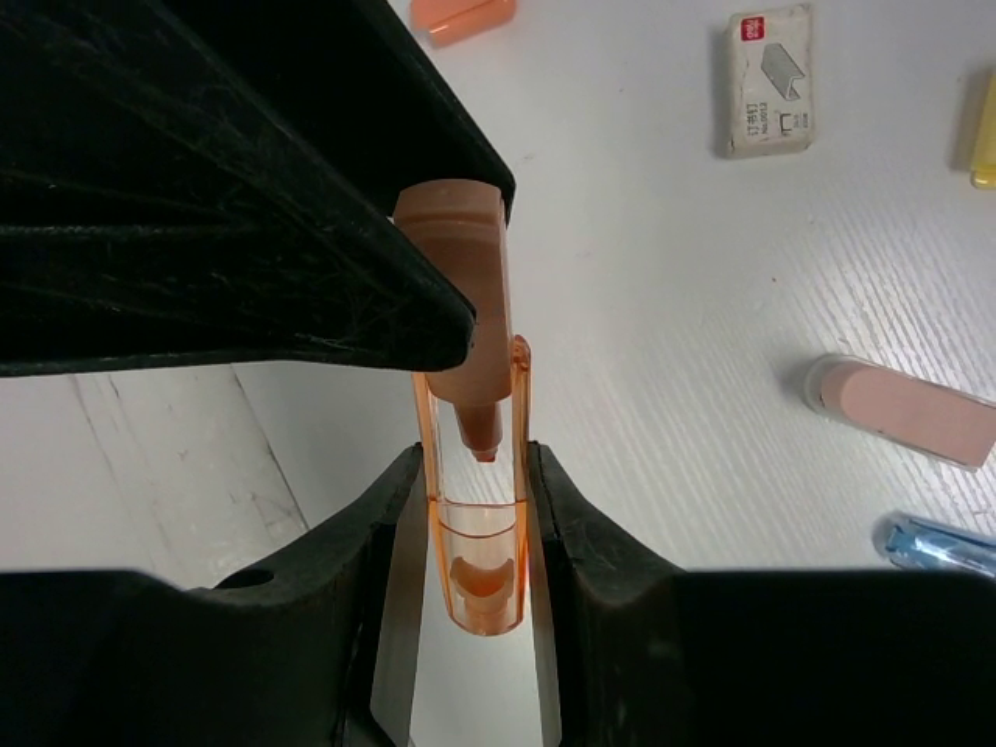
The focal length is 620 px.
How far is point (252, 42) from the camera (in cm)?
9.6
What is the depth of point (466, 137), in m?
0.108
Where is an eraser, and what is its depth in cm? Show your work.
Location: (769, 45)
Edge pixels: (729, 81), (812, 80)
Apparent size = √((812 - 729)² + (81 - 80)²) = 83 px
Physical size ≈ 3.0 cm
Depth = focal length · physical size / apparent size = 620 · 3.0 / 83 = 22.4 cm
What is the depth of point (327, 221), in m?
0.078
